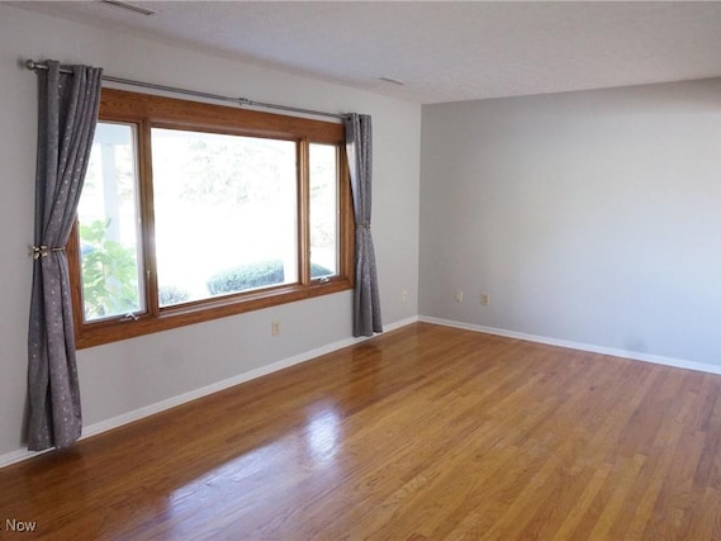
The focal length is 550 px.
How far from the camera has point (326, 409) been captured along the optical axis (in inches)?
146

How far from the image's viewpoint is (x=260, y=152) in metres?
4.42

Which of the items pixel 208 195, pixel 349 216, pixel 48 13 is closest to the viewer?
pixel 48 13

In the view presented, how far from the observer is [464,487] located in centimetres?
274

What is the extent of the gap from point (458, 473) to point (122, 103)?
287 centimetres

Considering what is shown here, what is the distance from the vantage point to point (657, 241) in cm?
460

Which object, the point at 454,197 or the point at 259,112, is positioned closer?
the point at 259,112

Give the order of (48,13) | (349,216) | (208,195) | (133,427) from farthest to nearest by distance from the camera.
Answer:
(349,216), (208,195), (133,427), (48,13)

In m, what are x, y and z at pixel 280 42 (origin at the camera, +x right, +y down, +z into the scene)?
(-0.49, -1.39, 3.36)

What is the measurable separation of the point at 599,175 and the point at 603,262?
78cm

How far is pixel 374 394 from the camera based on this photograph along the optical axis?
399 cm

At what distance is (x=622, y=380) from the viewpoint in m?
4.25

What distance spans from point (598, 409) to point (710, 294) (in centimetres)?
159

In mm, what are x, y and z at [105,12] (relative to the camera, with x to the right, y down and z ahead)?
(-1307, -1327, 2853)

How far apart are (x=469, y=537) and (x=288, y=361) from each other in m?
2.52

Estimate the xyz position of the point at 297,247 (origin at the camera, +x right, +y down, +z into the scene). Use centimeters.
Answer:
(-55, -20, 477)

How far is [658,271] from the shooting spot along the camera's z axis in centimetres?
462

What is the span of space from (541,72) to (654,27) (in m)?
1.22

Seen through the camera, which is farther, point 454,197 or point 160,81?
point 454,197

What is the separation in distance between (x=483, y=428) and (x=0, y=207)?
9.72ft

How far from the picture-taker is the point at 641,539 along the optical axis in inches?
91.2

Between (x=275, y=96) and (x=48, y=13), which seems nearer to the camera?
(x=48, y=13)

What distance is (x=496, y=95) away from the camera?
516cm
